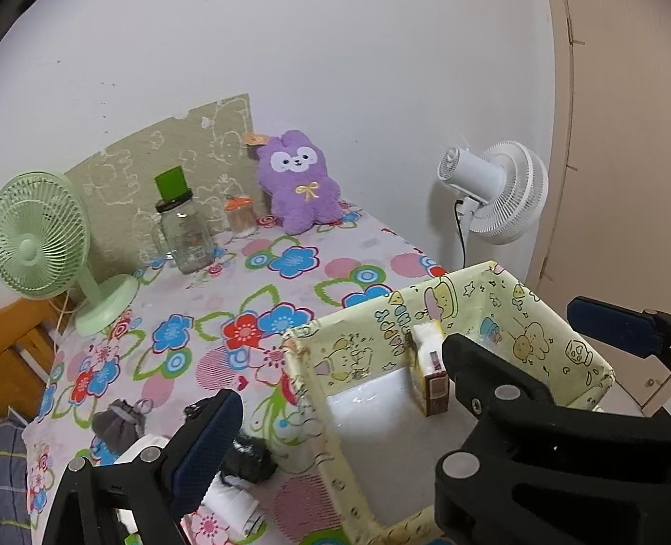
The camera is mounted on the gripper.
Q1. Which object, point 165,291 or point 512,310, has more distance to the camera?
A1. point 165,291

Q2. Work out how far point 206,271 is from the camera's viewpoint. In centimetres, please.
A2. about 50.3 cm

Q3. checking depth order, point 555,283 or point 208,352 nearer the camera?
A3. point 208,352

